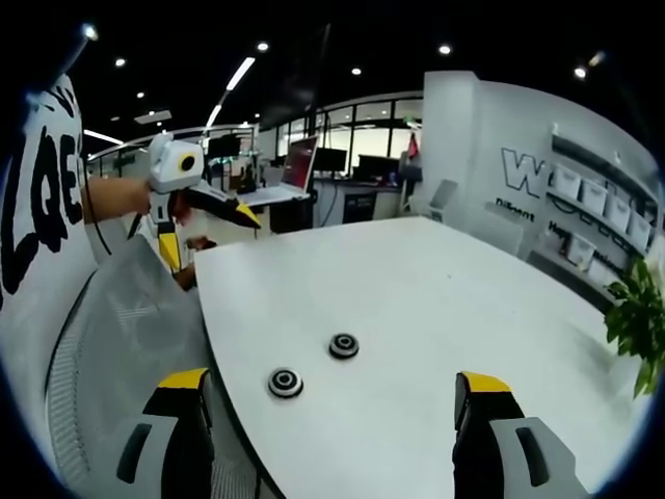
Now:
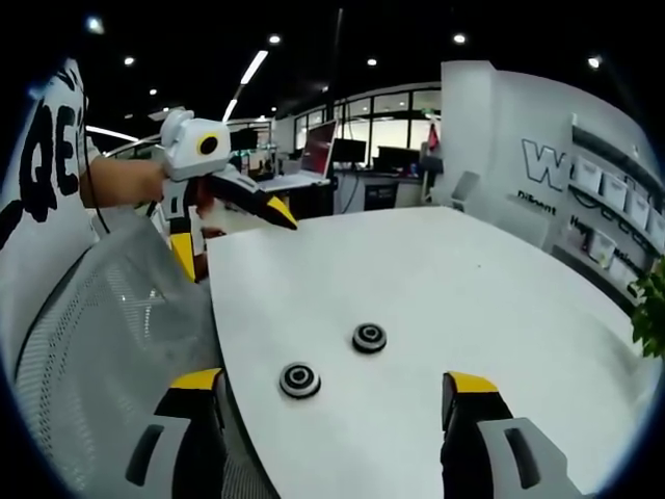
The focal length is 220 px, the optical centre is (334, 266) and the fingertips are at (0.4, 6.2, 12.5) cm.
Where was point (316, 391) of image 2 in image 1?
[299, 392]
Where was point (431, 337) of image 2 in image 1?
[402, 345]
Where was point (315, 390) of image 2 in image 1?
[298, 391]
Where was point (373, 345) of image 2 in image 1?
[347, 352]
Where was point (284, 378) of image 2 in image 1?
[272, 381]
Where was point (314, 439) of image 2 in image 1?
[300, 432]
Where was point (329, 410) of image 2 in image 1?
[312, 410]
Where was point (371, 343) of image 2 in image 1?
[345, 350]
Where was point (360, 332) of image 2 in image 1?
[335, 340]
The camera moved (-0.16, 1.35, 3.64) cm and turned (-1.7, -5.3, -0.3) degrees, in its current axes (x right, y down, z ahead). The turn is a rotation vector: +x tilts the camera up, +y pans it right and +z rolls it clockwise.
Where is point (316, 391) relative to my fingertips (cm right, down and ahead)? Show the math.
Same point in image 1: (299, 392)
Lens distortion: too large to triangulate
Depth ≈ 20.5 cm
Right of the camera ≈ -1.9 cm
Down from the camera ≈ 13.2 cm
Offset = (right, down, depth) - fingertips = (-1.9, 13.2, 20.5) - (0.4, 6.2, 12.5) = (-2.3, 7.0, 8.0) cm
Between the fingers? no
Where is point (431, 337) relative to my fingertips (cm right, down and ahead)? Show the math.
Same point in image 1: (402, 345)
Lens distortion: too large to triangulate
Depth ≈ 28.4 cm
Right of the camera ≈ 14.2 cm
Down from the camera ≈ 10.3 cm
Offset = (right, down, depth) - fingertips = (14.2, 10.3, 28.4) - (0.4, 6.2, 12.5) = (13.8, 4.1, 15.9) cm
Between the fingers? no
